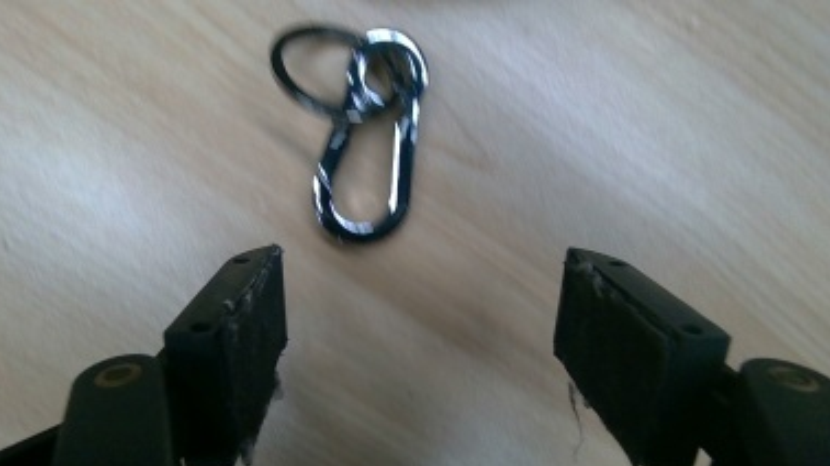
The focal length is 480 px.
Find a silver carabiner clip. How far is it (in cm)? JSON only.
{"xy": [385, 45], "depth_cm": 11.2}
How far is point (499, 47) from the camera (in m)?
0.116
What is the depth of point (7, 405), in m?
0.119
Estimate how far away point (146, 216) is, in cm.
11.6
